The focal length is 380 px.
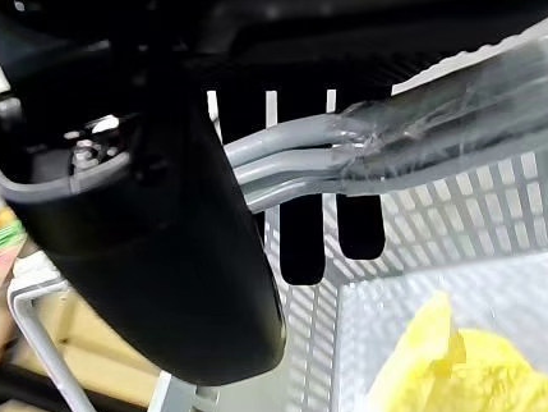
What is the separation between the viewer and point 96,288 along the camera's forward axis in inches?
2.54

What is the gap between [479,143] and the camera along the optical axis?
7.9 cm

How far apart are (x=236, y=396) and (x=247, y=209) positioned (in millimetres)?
240

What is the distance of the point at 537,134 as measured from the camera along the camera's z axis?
0.077 meters

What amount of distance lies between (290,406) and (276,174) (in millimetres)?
274

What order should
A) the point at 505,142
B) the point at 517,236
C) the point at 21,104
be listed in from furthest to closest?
1. the point at 517,236
2. the point at 505,142
3. the point at 21,104

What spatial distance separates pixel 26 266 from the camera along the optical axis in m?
0.171

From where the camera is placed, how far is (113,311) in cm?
7.0

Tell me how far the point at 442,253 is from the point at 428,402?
16.3cm

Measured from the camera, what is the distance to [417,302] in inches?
14.18

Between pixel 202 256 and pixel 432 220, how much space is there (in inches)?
12.81

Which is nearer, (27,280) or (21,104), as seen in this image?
(21,104)

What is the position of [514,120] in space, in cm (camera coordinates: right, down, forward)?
(4.6, -1.6, 7.4)

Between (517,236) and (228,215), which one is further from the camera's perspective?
(517,236)

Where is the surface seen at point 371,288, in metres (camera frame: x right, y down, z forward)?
(0.100, 0.085, 0.399)

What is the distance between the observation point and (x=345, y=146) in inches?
3.38

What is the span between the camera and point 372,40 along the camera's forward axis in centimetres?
5.7
